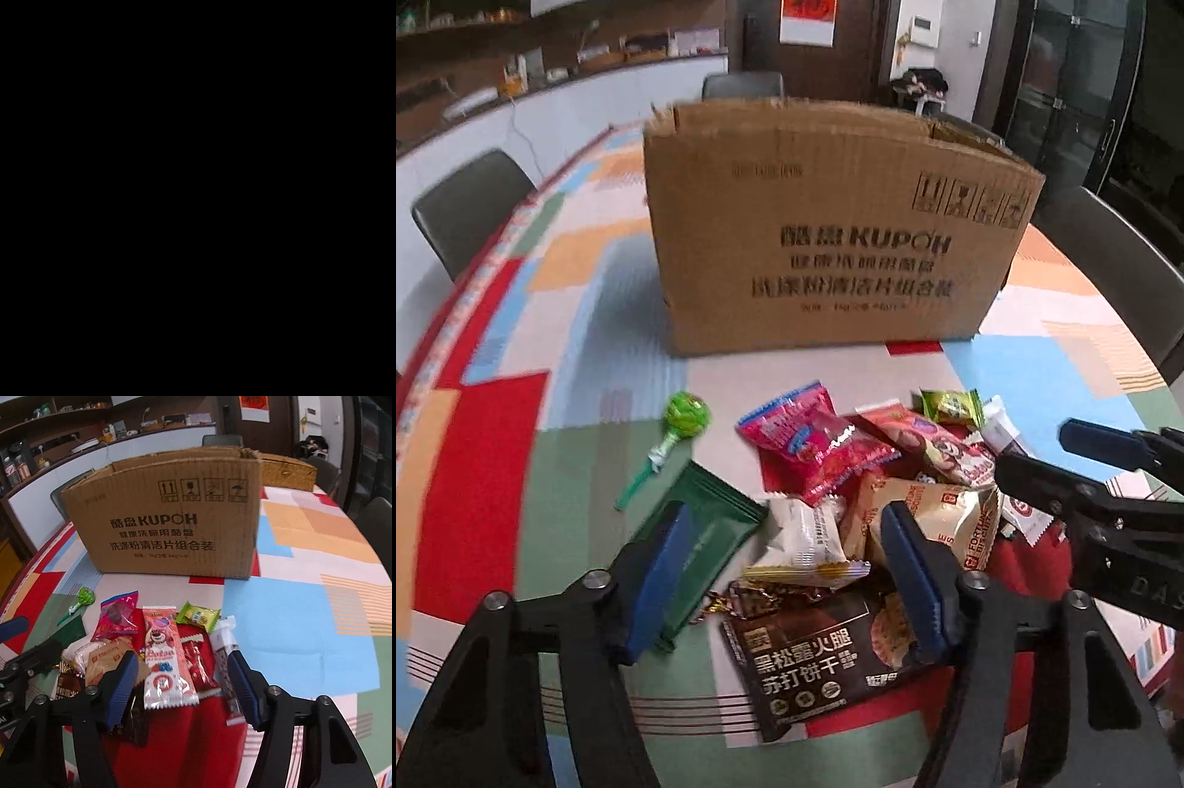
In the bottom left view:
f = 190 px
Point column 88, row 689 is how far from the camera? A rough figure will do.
Close to 7 centimetres.
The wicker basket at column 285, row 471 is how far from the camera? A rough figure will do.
Close to 43 centimetres.
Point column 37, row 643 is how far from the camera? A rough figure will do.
Close to 20 centimetres.
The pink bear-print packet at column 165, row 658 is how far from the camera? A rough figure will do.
Close to 14 centimetres.
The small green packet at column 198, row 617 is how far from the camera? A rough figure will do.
Close to 19 centimetres.
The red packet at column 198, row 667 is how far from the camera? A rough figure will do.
Close to 15 centimetres.
